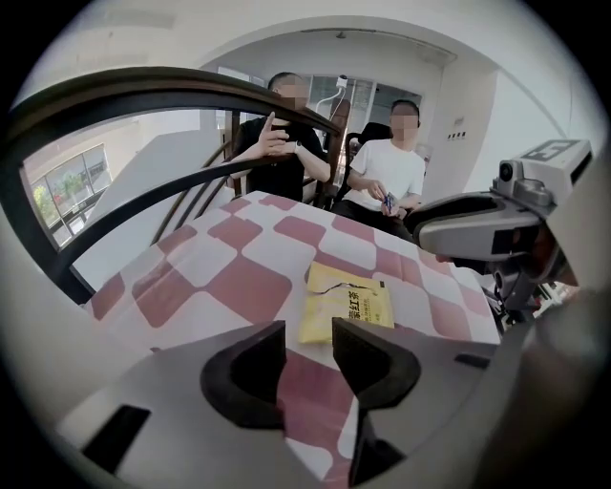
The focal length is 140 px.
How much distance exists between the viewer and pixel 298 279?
16.8 centimetres

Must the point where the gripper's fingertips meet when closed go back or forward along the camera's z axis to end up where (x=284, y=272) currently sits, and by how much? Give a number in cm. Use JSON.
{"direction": "forward", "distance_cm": 6.3}

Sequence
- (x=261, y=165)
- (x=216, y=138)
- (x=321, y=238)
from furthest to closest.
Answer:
(x=216, y=138) > (x=261, y=165) > (x=321, y=238)

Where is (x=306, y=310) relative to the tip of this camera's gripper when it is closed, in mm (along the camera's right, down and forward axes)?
(-9, 9, 23)

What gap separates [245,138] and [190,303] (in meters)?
0.803

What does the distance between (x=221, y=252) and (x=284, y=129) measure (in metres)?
0.739

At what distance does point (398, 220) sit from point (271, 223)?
759 millimetres

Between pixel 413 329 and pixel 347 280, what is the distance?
0.102 meters

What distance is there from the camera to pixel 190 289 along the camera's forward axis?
13.2cm

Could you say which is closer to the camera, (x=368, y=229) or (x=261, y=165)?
(x=368, y=229)

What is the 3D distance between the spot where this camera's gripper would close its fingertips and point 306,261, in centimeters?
9.0

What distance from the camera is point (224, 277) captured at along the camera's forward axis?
6.06 inches

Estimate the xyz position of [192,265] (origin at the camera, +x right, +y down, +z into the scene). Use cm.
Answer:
(-15.0, 2.3, 15.6)

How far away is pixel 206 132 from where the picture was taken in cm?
125.0

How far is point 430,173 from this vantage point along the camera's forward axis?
151.5 centimetres

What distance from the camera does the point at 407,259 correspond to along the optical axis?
8.98 inches

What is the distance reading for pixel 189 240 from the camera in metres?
0.187

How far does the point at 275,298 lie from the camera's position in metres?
0.146

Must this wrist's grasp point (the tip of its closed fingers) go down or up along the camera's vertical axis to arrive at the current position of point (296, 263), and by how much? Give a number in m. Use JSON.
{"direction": "up", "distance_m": 0.032}

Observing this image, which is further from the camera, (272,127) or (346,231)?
(272,127)

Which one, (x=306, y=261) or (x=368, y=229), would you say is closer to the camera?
(x=306, y=261)

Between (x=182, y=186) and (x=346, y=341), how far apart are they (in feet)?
1.317

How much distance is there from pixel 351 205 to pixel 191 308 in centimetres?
84.6

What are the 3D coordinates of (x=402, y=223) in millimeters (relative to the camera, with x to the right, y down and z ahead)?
(520, -127, 700)

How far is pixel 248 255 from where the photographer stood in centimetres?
18.5

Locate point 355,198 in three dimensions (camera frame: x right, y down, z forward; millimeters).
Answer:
(305, -313, 863)

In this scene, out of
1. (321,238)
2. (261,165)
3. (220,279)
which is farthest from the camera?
(261,165)
